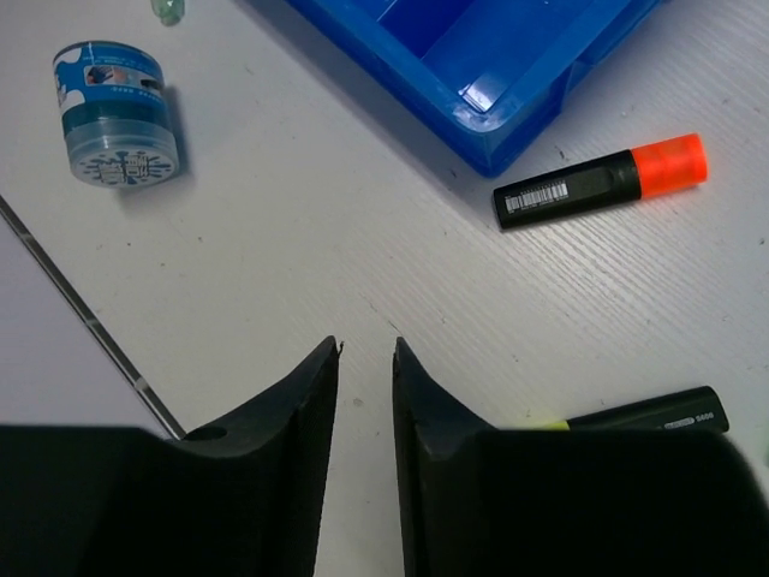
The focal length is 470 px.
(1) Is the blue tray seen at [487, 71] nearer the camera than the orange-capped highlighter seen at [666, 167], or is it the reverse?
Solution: Weighing the blue tray seen at [487, 71] against the orange-capped highlighter seen at [666, 167] for camera distance, the nearer is the orange-capped highlighter.
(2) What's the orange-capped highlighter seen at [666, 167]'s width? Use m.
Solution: The true width of the orange-capped highlighter seen at [666, 167] is 0.025m.
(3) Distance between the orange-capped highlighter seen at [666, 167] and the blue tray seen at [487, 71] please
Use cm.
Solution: The orange-capped highlighter seen at [666, 167] and the blue tray seen at [487, 71] are 11.2cm apart.
